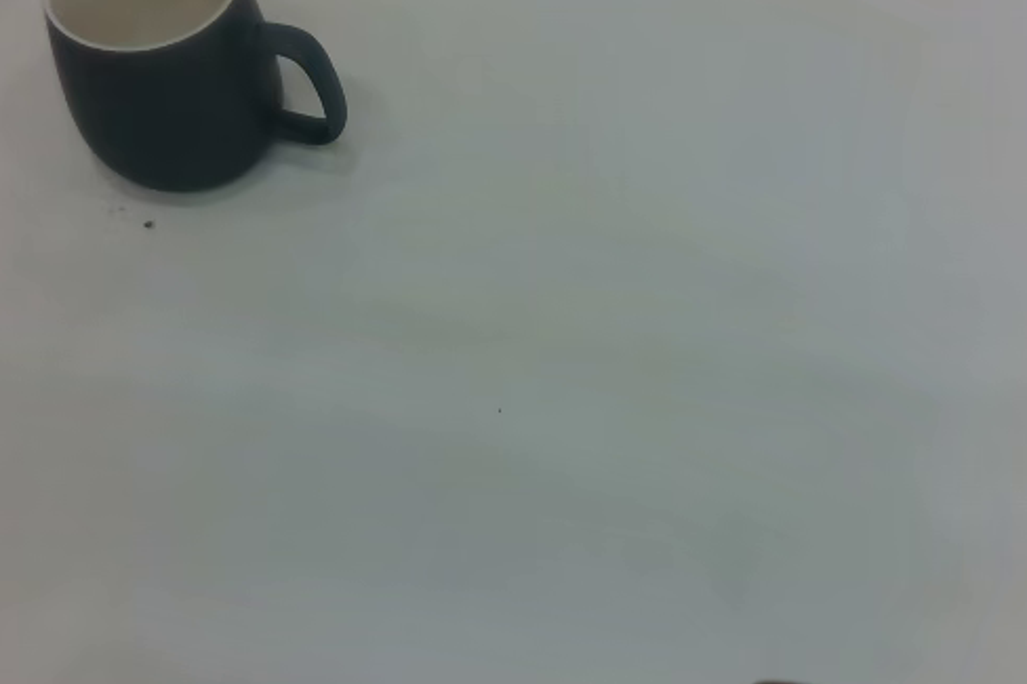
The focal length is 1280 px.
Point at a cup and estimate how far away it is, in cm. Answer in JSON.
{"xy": [165, 45], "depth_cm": 49.9}
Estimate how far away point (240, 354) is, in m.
0.545
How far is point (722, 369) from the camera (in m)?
0.538
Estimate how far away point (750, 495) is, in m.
0.510
